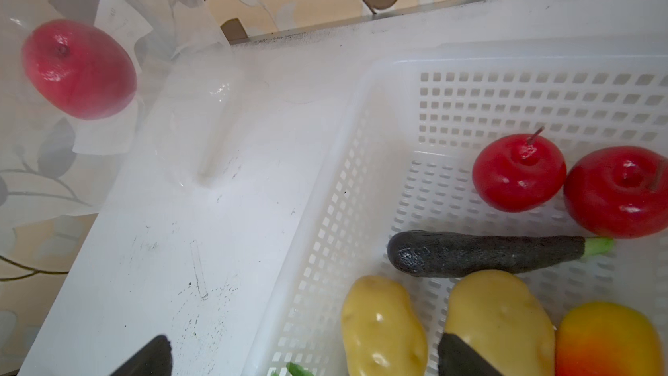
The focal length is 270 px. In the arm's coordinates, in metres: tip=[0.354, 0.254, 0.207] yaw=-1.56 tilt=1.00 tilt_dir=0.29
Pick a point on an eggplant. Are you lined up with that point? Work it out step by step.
Eggplant: at (484, 253)
Spot straight below the gripper: (372, 346)
Offset right in the image ≈ 0.094 m
Offset up in the image ≈ 0.061 m
Image right, in the arm's axes = (cos(yaw), sin(yaw)) = (cos(-1.56), sin(-1.56)) = (0.011, -1.000)
Image up, in the arm's axes = (-sin(yaw), cos(yaw)) = (1.000, 0.011)
Move = offset right × image right + offset up × image up = 0.094 × (0.011, -1.000) + 0.061 × (1.000, 0.011) = (0.062, -0.093) m
Goal = tip + move = (0.354, 0.254) + (0.062, -0.093) = (0.416, 0.161) m
Length of the move = √(0.062² + (-0.093)²) = 0.112 m
Lined up (within 0.02 m)? 0.112 ≥ 0.02, so no
